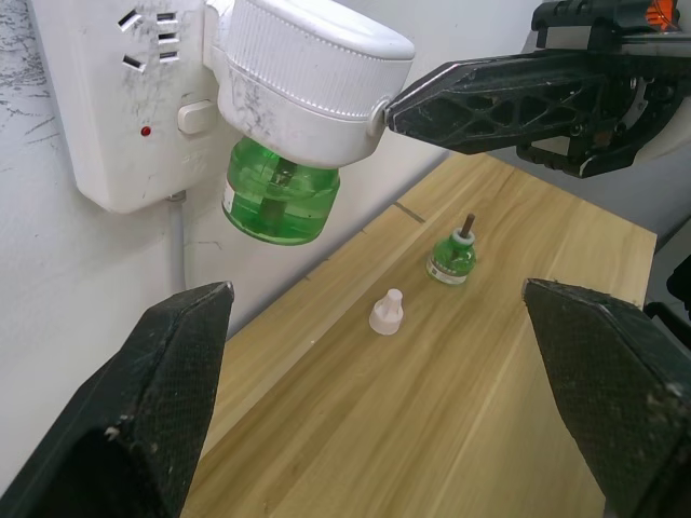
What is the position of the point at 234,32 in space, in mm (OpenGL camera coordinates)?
(-31, 63, -118)

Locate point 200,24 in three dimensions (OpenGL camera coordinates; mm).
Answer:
(-46, 73, -133)

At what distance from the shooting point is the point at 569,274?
1.451ft

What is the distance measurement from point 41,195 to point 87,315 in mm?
73

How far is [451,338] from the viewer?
0.363 m

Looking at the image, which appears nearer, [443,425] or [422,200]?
[443,425]

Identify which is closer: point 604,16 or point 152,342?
point 152,342

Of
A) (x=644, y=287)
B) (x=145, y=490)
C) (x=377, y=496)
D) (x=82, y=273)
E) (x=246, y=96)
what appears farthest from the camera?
(x=644, y=287)

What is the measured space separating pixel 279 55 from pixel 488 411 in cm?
29.6

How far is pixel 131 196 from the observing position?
0.151 metres

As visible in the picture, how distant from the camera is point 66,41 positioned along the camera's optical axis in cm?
11.3

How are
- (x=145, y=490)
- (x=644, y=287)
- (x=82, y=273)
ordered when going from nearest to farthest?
1. (x=145, y=490)
2. (x=82, y=273)
3. (x=644, y=287)

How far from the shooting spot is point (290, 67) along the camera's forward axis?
0.108 m

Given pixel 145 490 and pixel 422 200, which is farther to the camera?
pixel 422 200

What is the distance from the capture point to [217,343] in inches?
3.56

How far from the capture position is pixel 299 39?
10.4cm

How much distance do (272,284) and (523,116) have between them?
269 millimetres

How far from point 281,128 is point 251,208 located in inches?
1.32

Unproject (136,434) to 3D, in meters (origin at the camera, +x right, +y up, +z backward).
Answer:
(-0.029, -0.024, -0.058)

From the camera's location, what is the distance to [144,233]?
20.8cm

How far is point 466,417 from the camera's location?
31.3 cm

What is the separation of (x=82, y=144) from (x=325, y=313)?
25.3 centimetres

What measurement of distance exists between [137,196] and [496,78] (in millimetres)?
126
